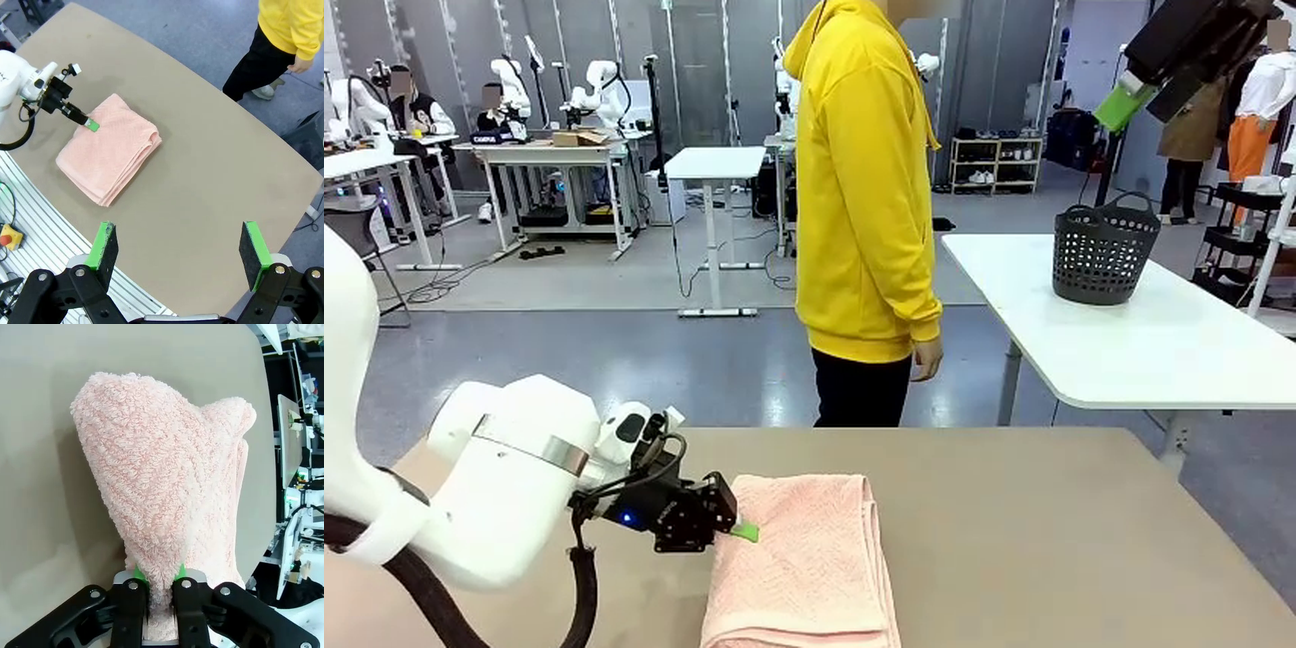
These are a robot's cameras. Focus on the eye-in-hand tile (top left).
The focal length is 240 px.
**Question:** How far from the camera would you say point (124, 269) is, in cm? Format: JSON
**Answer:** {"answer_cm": 63.9}

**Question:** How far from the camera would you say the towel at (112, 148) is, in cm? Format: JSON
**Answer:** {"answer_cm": 64.9}

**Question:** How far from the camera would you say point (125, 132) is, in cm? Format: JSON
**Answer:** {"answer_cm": 65.3}

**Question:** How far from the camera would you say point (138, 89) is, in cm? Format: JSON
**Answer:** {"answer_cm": 74.2}

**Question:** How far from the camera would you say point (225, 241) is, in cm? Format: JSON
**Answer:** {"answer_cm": 63.9}

